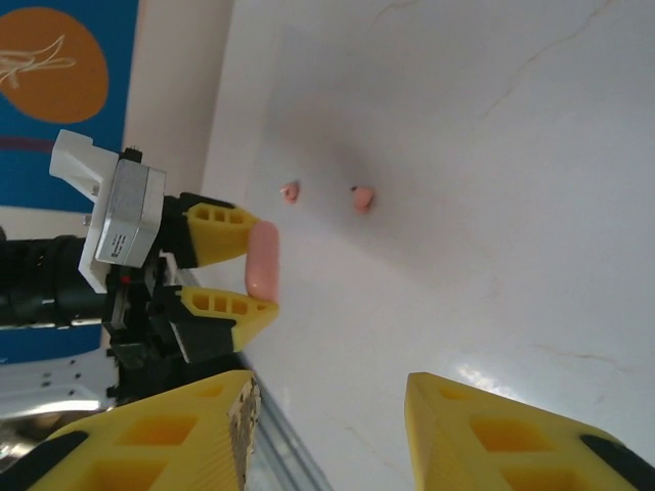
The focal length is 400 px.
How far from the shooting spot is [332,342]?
0.374 meters

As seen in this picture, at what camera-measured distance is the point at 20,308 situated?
0.247 meters

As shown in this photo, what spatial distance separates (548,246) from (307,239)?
0.245m

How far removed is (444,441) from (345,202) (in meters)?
0.312

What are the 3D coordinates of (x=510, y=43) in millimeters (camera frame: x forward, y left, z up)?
(242, -112, 123)

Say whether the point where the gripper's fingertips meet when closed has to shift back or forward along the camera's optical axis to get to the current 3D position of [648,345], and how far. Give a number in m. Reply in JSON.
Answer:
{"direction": "forward", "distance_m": 0.085}

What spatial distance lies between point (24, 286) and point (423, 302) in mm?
259

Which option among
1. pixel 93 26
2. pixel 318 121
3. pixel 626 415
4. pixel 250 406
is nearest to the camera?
pixel 250 406

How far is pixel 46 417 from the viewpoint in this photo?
0.452 m

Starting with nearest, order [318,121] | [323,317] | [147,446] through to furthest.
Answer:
[147,446]
[323,317]
[318,121]

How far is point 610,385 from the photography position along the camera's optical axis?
19.0cm

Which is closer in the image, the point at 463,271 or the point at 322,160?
the point at 463,271

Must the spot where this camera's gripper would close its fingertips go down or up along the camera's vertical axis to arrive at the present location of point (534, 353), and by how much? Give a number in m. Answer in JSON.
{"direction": "down", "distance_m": 0.026}

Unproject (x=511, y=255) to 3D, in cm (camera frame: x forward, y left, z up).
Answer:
(23.4, -10.9, -0.6)

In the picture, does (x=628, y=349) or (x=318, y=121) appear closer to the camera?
(x=628, y=349)

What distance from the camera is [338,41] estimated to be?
394 mm

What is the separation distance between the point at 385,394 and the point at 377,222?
13.6cm

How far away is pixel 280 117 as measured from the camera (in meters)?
0.484

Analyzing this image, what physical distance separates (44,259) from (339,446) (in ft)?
0.904

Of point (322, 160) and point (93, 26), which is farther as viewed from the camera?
point (93, 26)

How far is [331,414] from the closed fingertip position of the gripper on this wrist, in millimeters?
301

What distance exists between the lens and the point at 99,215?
0.633 ft

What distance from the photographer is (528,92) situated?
0.759 ft

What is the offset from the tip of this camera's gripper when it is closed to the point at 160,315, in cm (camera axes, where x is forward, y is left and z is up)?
(13.5, 9.6, -0.6)

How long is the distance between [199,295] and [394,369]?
158 mm

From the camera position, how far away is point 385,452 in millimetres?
309

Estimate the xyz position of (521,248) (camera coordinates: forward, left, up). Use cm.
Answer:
(23.0, -11.3, -0.1)
